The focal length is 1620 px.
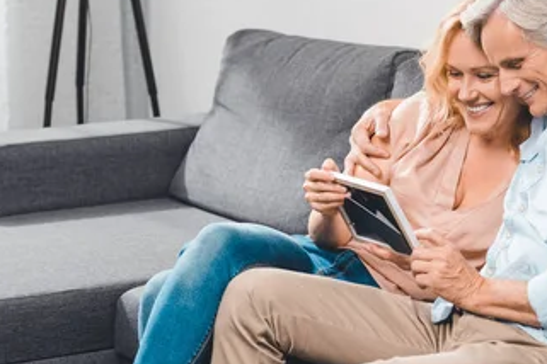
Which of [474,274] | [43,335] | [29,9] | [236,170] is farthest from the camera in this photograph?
[29,9]

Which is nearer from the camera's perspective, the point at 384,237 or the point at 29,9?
the point at 384,237

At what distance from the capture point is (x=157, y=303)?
2.84 m

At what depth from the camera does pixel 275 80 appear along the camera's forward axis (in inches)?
151

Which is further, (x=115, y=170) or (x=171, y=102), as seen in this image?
(x=171, y=102)

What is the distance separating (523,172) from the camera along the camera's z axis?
276cm

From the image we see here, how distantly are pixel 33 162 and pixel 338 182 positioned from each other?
1226 millimetres

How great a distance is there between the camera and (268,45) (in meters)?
3.98

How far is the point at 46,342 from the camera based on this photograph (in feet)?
10.6

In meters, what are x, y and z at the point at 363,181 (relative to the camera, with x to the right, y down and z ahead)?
(0.15, 0.00, 2.76)

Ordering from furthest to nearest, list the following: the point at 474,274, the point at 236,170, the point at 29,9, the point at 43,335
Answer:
the point at 29,9 > the point at 236,170 > the point at 43,335 > the point at 474,274

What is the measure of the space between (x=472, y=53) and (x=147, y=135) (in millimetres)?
1414

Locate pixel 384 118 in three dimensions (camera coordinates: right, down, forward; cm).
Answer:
(21, -12, 312)

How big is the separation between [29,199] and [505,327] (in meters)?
1.59

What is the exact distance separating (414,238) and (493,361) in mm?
283

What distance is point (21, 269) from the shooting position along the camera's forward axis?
3.36 meters

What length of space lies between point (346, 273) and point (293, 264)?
10 centimetres

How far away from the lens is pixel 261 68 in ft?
12.9

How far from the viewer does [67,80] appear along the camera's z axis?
4949 mm

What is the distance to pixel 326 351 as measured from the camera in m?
2.73

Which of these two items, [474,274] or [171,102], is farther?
[171,102]

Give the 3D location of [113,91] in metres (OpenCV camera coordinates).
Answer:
(-0.50, -0.28, 5.05)

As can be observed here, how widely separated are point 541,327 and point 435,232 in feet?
1.01
